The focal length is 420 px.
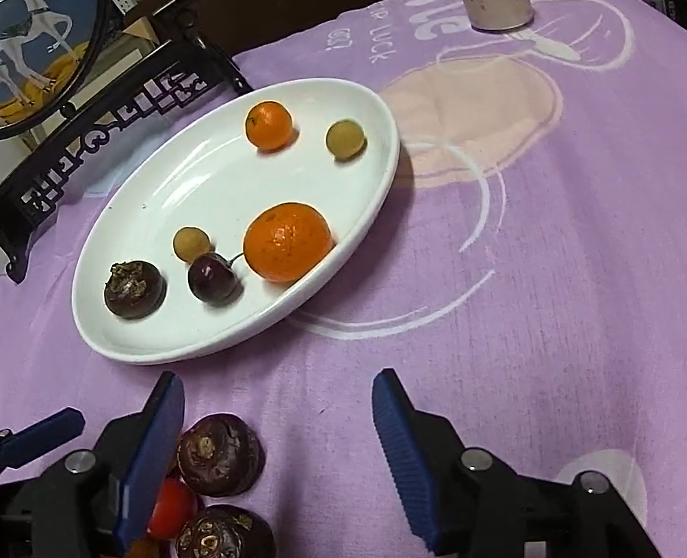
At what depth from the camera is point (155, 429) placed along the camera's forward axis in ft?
0.30

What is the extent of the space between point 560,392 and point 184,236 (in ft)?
0.76

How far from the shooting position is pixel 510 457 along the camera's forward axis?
0.466ft

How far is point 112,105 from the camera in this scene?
1.372ft

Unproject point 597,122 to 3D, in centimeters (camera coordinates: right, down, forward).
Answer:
(16.1, -9.4, 21.4)

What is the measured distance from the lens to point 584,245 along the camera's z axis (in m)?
0.18

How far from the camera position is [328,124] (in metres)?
0.30

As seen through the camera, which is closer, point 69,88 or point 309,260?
point 309,260

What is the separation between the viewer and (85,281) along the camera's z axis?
0.28 metres

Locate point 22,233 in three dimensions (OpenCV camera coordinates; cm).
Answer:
(-43.9, -6.3, 45.5)

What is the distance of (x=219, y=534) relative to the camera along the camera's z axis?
142 millimetres

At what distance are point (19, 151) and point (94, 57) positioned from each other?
1.22 m

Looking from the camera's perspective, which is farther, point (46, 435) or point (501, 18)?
point (501, 18)

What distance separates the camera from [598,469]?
123mm

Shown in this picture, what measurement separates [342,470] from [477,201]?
0.501 feet

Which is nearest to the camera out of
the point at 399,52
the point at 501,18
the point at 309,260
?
the point at 309,260

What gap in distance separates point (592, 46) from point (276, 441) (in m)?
0.35

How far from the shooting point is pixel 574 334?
0.16 metres

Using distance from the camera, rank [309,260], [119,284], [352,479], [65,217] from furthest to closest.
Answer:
[65,217]
[119,284]
[309,260]
[352,479]

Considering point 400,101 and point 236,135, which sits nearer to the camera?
point 400,101

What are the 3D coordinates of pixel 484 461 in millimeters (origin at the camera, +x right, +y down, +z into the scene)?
(31, 38, 80)

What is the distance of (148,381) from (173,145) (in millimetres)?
224

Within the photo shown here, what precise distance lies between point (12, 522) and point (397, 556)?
13.1 centimetres
